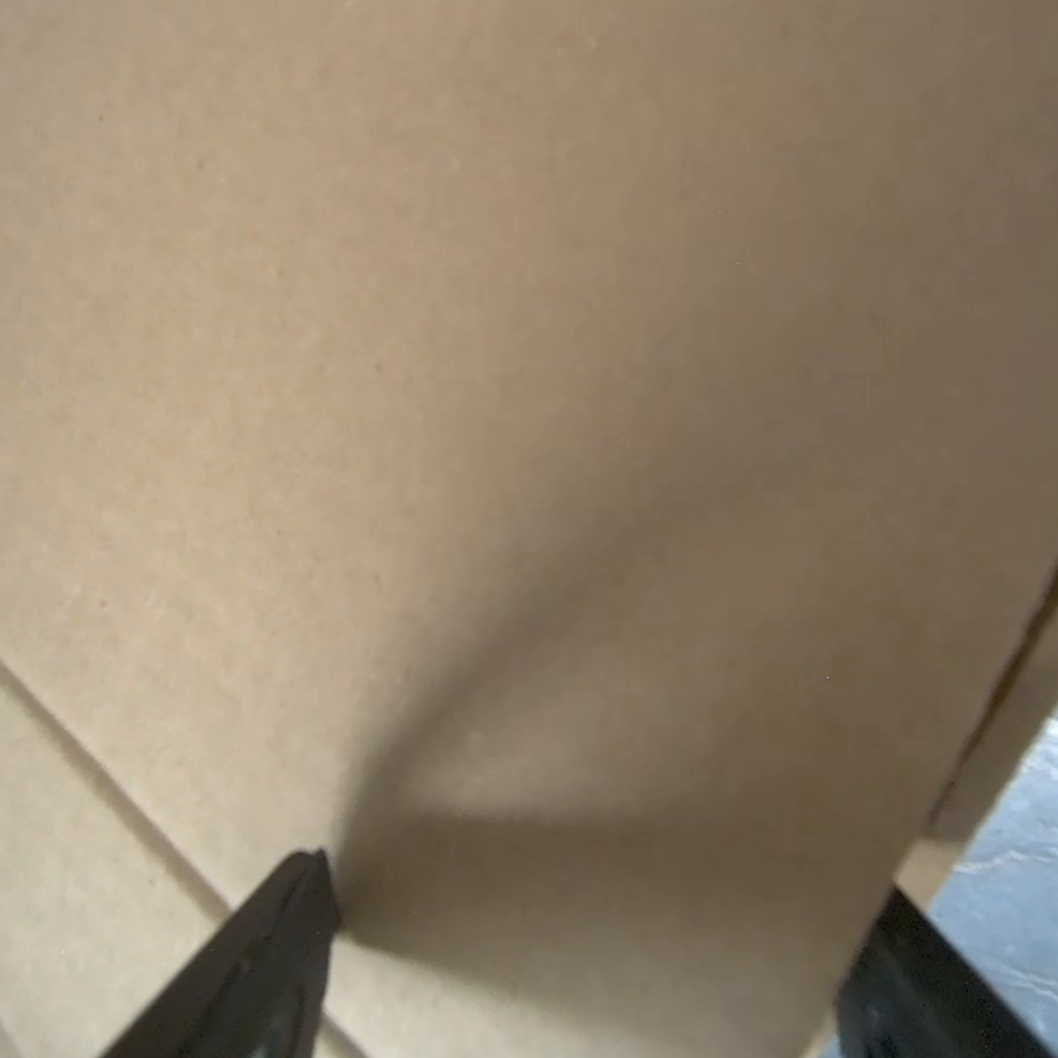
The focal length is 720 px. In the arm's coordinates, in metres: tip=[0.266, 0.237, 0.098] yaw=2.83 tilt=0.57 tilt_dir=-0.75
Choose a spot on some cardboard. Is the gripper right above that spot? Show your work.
Cardboard: at (422, 427)
Spot straight below the gripper: (572, 888)
Gap right in the image: about -0.021 m
Gap up in the image: about 0.055 m
Image right, in the arm's axes = (cos(yaw), sin(yaw)) = (cos(2.83), sin(2.83)) = (-0.952, 0.307)
Image up, in the arm's axes = (-sin(yaw), cos(yaw)) = (-0.307, -0.952)
Move = gap right * image right + gap up * image up = -0.021 * (-0.952, 0.307) + 0.055 * (-0.307, -0.952) = (0.003, -0.059) m
New position = tip + move = (0.266, 0.237) + (0.003, -0.059) = (0.269, 0.178) m
Length of the move = sqrt(0.003^2 + (-0.059)^2) = 0.059 m
Lined up (within 0.02 m)? 0.059 >= 0.02, so no
